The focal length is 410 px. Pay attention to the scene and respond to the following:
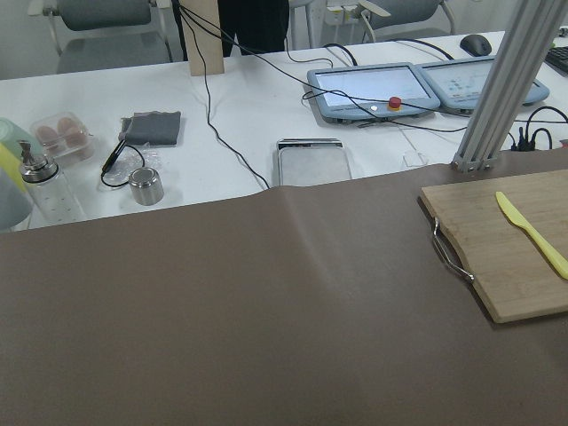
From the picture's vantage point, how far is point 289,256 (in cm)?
59.2

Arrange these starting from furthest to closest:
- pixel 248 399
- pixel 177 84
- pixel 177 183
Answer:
pixel 177 84 > pixel 177 183 > pixel 248 399

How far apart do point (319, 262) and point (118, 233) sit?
0.302 meters

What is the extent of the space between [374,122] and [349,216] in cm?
43.5

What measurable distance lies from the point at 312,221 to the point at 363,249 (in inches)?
3.54

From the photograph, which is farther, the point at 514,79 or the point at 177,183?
the point at 177,183

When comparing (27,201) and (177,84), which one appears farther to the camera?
(177,84)

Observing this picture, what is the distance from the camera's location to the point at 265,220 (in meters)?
0.639

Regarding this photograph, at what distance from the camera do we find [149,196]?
2.586ft

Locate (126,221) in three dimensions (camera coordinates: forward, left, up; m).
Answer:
(0.633, 0.242, -0.009)

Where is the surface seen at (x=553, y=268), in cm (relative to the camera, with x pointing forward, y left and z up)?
(56.4, -36.9, -7.3)

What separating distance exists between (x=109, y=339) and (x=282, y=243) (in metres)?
0.260

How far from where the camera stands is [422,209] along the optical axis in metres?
0.659

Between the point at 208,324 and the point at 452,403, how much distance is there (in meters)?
0.297

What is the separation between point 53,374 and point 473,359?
1.608 feet

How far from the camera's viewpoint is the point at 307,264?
1.911 ft

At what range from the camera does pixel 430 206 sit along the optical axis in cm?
64.6

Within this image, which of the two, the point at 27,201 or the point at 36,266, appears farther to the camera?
the point at 27,201

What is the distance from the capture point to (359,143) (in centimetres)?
94.6

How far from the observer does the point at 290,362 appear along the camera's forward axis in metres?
0.486

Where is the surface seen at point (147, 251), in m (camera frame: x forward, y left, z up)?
(0.594, 0.197, -0.052)

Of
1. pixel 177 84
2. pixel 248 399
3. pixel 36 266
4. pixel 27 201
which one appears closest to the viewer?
pixel 248 399

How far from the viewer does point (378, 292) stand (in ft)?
1.815
